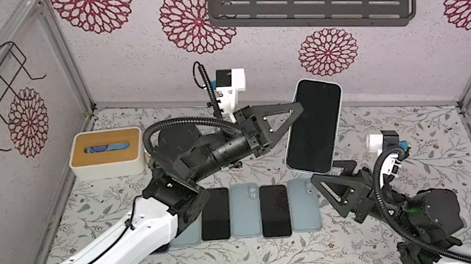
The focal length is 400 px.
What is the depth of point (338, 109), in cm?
62.8
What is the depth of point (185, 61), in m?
1.157
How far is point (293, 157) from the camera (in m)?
0.621
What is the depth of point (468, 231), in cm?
97.0
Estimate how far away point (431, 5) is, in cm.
102.7
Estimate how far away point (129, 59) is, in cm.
114.0
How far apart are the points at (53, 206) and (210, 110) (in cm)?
68.2
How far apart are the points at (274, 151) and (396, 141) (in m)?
0.533
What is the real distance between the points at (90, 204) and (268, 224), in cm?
45.5
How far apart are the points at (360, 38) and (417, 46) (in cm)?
16.9
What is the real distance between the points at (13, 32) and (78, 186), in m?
0.405
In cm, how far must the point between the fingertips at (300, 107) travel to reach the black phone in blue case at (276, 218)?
42.4
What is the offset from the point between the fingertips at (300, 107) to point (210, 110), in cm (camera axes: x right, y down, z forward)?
-14.2, 0.4, 0.1
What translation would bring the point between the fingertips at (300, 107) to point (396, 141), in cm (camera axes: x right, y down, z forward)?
14.9, 5.4, -1.1
